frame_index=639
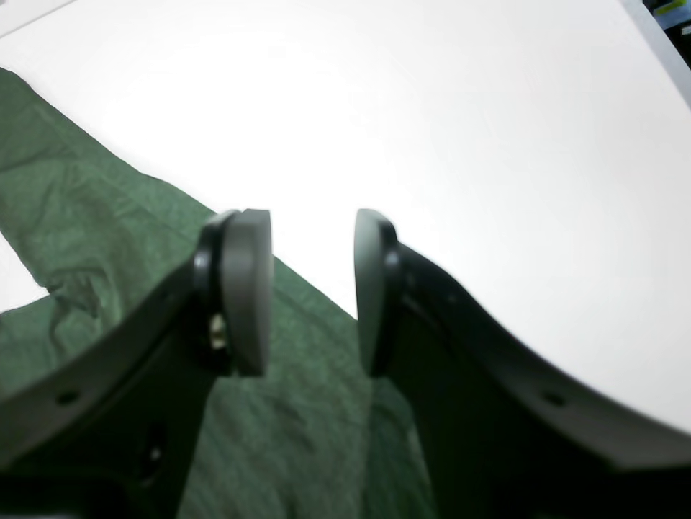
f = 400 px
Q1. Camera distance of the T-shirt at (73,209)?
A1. 32.9 centimetres

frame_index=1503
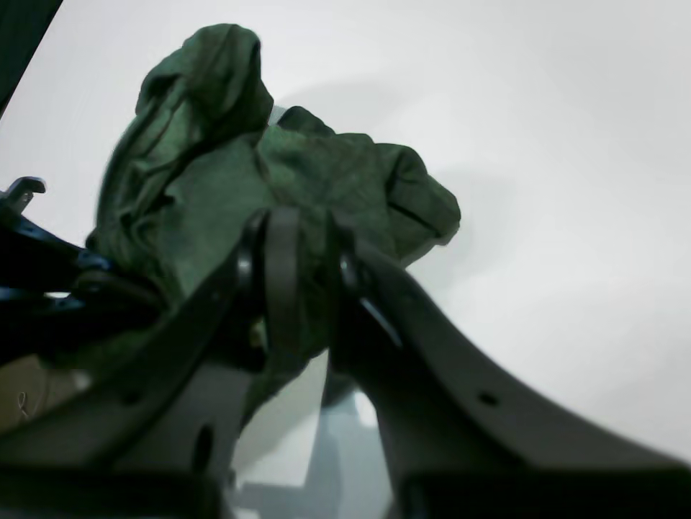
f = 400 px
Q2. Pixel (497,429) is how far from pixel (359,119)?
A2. 21.6 centimetres

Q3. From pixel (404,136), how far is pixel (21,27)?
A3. 47.6 centimetres

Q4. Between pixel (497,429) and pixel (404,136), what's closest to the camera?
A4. Pixel (497,429)

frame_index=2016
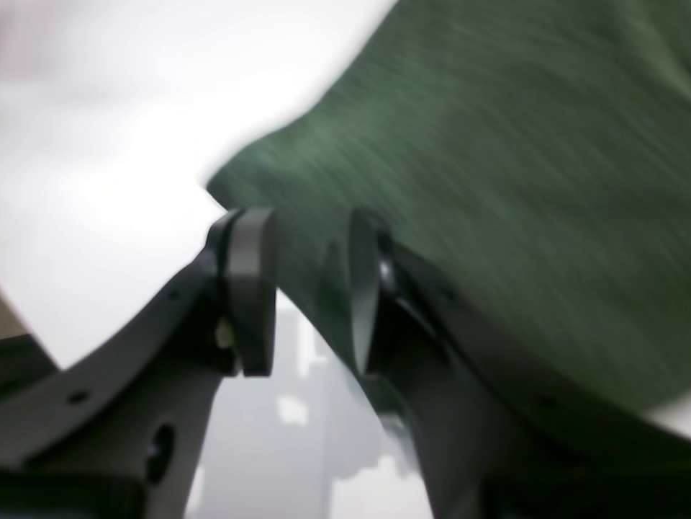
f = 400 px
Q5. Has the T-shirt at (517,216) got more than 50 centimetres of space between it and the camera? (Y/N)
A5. N

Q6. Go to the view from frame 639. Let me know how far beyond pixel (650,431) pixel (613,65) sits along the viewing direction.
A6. 22.0 centimetres

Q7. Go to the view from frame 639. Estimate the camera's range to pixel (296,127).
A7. 30.6 centimetres

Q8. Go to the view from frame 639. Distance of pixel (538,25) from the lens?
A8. 29.0 centimetres

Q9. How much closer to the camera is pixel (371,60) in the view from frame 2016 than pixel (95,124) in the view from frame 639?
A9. 13.2 centimetres

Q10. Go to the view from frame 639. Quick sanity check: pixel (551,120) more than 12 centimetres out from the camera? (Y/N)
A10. Y

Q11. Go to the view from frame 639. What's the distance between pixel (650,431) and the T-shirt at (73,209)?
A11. 39.4 centimetres

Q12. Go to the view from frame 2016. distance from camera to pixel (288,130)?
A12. 22.0 centimetres

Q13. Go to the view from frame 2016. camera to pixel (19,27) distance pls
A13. 23.5 centimetres

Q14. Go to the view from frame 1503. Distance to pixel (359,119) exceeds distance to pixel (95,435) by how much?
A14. 19.1 centimetres

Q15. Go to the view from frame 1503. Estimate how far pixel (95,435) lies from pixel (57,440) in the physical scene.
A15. 0.4 centimetres

